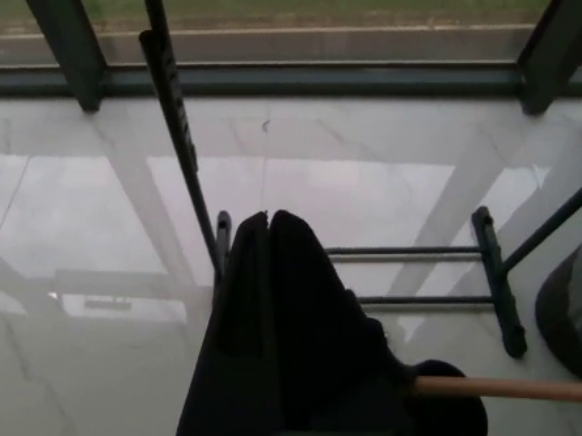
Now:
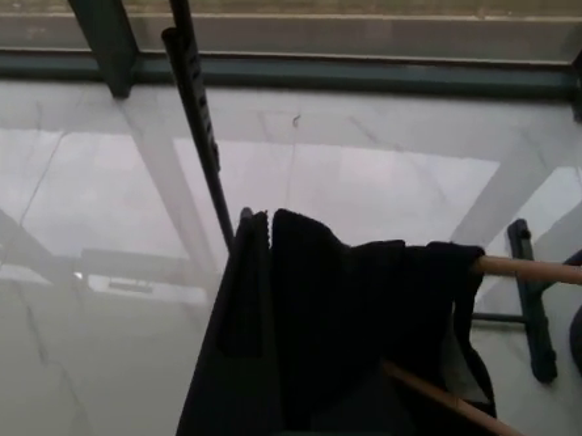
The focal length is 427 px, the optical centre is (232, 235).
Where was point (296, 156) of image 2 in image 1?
[268, 159]
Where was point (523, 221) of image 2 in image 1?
[485, 208]
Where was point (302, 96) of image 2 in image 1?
[269, 102]
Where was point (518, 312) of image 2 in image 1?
[487, 293]
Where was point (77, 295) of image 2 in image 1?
[55, 312]
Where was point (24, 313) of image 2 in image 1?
[4, 330]
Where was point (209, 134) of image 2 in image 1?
[186, 134]
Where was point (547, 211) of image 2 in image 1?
[507, 200]
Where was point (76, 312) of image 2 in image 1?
[58, 325]
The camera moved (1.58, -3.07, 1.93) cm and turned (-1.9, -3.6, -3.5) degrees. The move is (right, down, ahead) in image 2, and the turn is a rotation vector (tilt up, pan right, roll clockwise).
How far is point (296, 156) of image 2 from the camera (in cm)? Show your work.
In image 1: (268, 159)
Lens distortion: small
Without the rotation = (268, 159) rotated by (1.9, 3.6, 3.5) degrees = (301, 147)
Shift in y = 147 - 156 = -9 px, too small to triangulate
Depth ≈ 123.5 cm
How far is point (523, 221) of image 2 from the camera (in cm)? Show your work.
In image 1: (485, 208)
Lens distortion: small
Without the rotation = (485, 208) rotated by (1.9, 3.6, 3.5) degrees = (525, 209)
Shift in y = 209 - 221 = -12 px
Pixels from centre = 209 - 235 = -26 px
Depth = (focal length · move down - pixels from centre · move ahead) / shift = (427 · (-3.07) - (-26) · 1.93) / (-12) = (-1310.89 - (-50.18)) / (-12) = -1260.71 / (-12) = 105.1 cm
